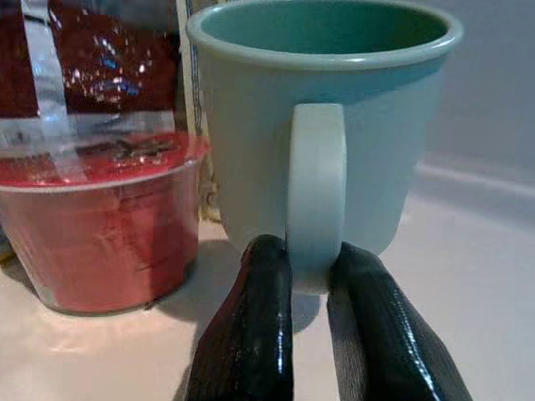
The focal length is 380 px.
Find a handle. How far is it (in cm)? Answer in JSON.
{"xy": [318, 148], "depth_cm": 8.9}
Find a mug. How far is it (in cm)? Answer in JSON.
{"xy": [321, 93], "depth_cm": 10.2}
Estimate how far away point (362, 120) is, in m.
0.110
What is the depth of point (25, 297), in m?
0.237
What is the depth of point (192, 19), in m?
0.133
